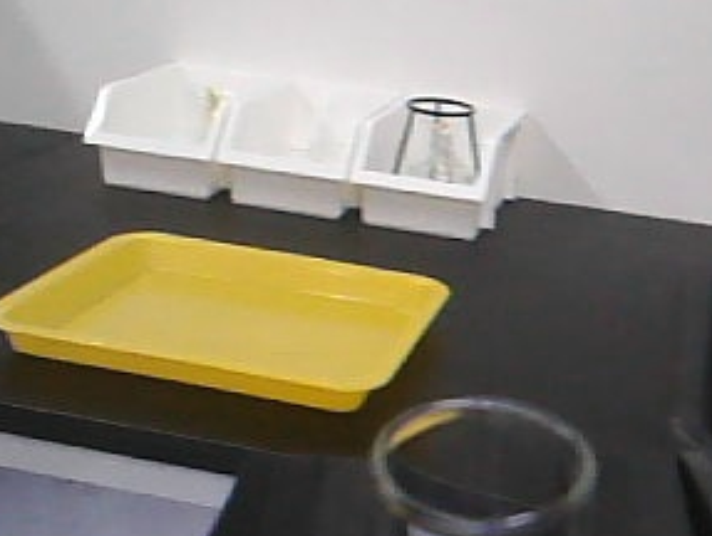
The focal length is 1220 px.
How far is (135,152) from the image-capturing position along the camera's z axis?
143.9 centimetres

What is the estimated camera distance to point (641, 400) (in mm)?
990

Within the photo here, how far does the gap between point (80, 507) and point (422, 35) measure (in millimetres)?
689

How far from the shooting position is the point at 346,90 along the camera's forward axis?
157.1cm

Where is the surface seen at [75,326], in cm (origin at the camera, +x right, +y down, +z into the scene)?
(-23.7, 4.9, 107.5)

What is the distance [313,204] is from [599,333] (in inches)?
16.42

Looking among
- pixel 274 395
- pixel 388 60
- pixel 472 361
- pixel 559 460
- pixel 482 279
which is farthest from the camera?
pixel 388 60

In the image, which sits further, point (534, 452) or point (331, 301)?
point (331, 301)

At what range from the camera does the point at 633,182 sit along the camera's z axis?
150.4 cm

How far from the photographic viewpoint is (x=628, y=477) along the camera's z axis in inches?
4.23

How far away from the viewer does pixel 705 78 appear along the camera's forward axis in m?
1.439

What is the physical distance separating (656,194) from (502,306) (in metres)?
0.424

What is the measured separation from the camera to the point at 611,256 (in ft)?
4.392

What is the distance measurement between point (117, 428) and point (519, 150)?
780mm

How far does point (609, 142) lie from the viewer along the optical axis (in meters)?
1.498

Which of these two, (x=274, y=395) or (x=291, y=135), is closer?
(x=274, y=395)

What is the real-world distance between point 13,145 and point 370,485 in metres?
1.586

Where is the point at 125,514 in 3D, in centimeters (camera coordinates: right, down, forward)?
(-25.3, 27.3, 140.4)

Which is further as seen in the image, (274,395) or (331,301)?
(331,301)

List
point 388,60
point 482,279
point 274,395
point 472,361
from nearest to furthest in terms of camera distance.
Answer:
point 274,395
point 472,361
point 482,279
point 388,60

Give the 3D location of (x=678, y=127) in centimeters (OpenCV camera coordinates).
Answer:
(39.5, -17.2, 146.7)

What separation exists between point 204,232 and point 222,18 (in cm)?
38.6

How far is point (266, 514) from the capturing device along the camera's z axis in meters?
0.104
